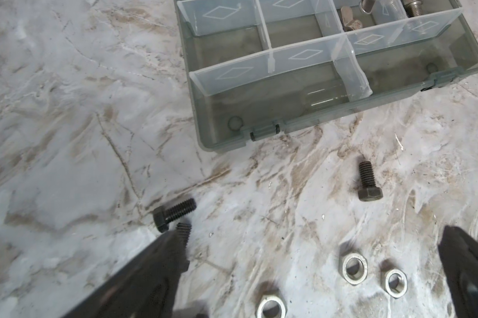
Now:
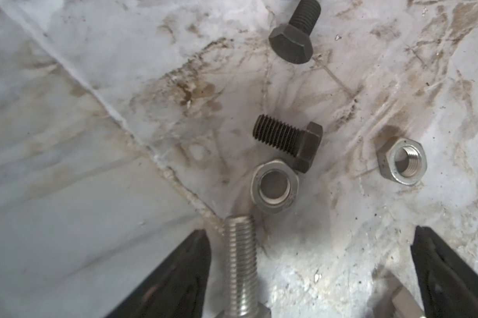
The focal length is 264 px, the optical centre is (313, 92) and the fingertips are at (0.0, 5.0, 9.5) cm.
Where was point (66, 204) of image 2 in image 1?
out of view
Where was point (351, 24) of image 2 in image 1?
[218, 220]
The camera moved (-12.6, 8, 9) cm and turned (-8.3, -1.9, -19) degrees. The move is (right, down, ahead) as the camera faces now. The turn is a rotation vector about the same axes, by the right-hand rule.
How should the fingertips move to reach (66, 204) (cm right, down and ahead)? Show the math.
Match in image 1: out of view, so can't triangulate
Depth ≈ 12.2 cm
Right of the camera ≈ -11.4 cm
Down from the camera ≈ 4.8 cm
Offset = (right, down, depth) - fingertips = (-11.4, 4.8, 12.2) - (0.0, 5.0, 9.5) = (-11.4, -0.2, 2.7) cm
Between the fingers? no
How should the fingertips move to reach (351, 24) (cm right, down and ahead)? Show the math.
Match in image 1: (218, 220)
Lens distortion: small
With the camera's turn undone = (218, 220) rotated by (8.3, 1.9, 19) degrees = (204, 142)
Disparity in x = 204 - 351 = -147 px
Pixels from centre = 204 - 313 = -109 px
Depth = (focal length * move right - pixels from centre * move ahead) / disparity = (264 * (-12.6) - (-109) * 9) / (-147) = (-3326.4 - (-981)) / (-147) = -2345.4 / (-147) = 16.0 cm
Right of the camera ≈ 2.3 cm
Down from the camera ≈ -3.9 cm
Offset = (right, down, depth) - fingertips = (2.3, -3.9, 16.0) - (0.0, 5.0, 9.5) = (2.3, -8.9, 6.5) cm
Between the fingers? no
